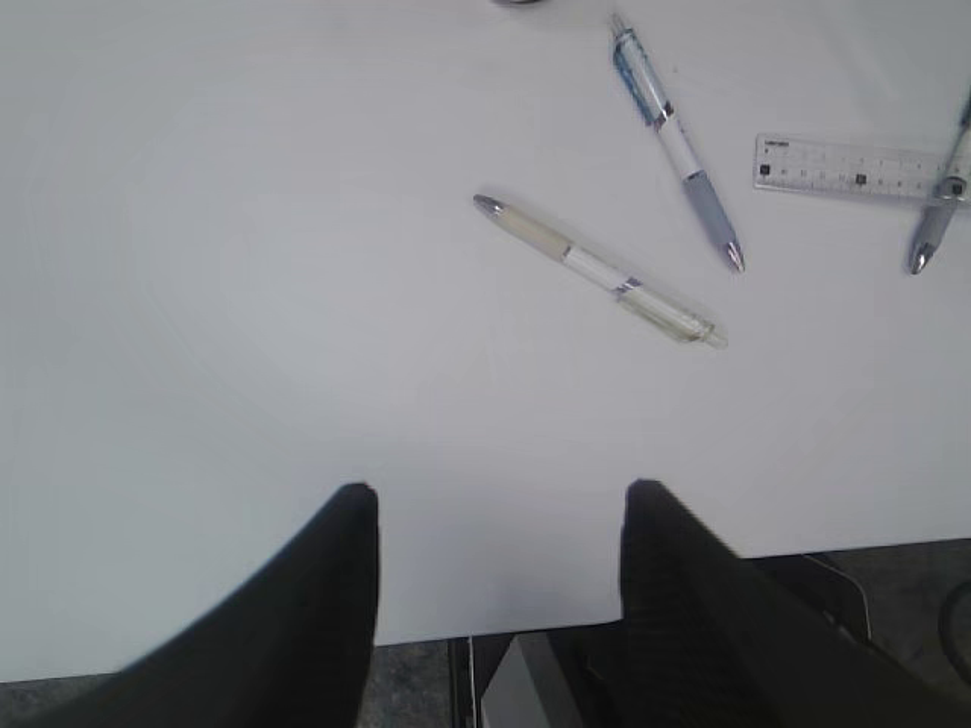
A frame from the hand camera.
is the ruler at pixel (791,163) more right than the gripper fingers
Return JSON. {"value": true}
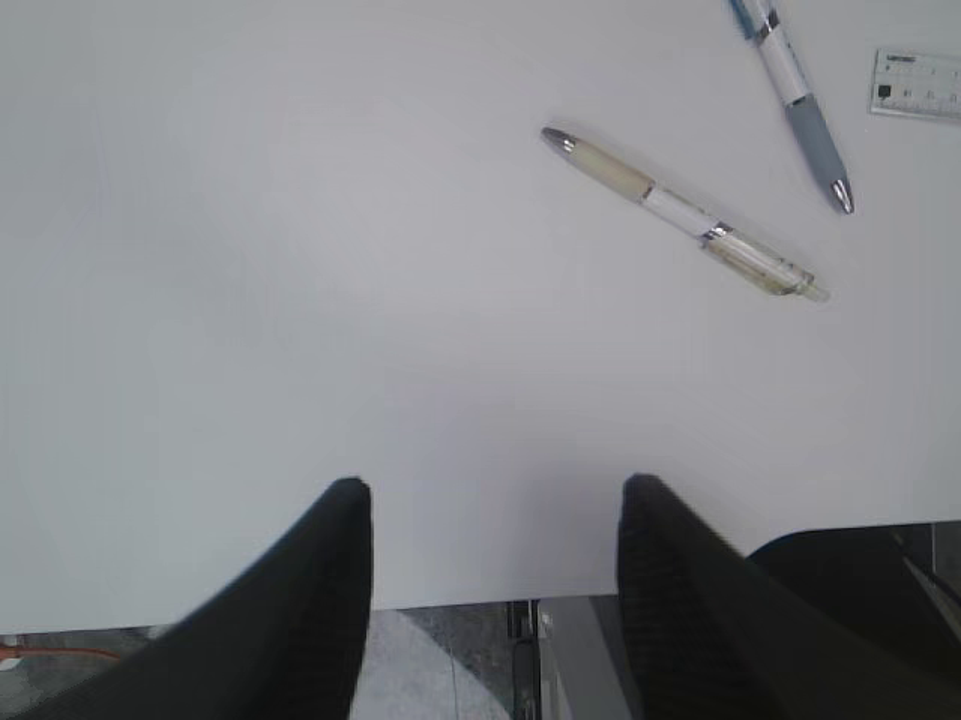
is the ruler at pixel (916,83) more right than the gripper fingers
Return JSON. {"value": true}
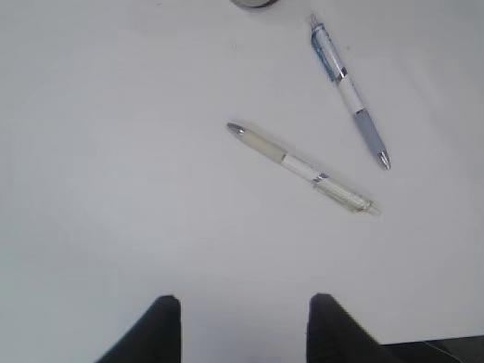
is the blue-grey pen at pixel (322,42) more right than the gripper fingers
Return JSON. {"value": true}
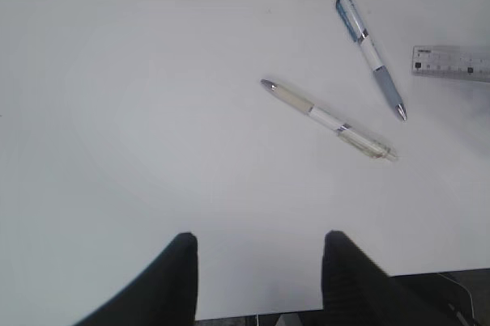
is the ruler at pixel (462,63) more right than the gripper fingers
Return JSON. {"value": true}
